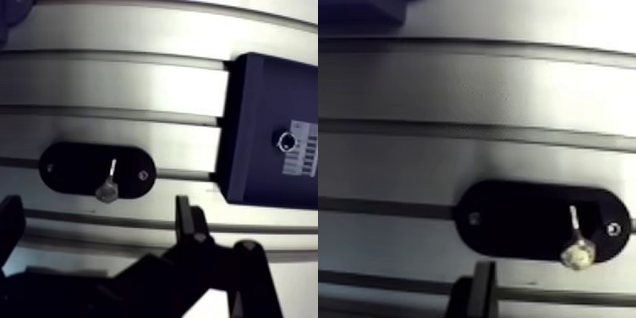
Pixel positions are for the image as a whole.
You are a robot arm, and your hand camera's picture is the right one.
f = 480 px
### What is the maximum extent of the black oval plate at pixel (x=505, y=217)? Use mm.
106 mm

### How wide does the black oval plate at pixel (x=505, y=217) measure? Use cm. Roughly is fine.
4 cm

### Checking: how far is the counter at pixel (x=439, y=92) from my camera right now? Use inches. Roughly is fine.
11 in

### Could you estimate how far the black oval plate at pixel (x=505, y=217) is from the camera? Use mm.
276 mm

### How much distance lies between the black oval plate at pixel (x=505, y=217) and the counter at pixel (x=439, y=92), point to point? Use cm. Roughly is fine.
8 cm

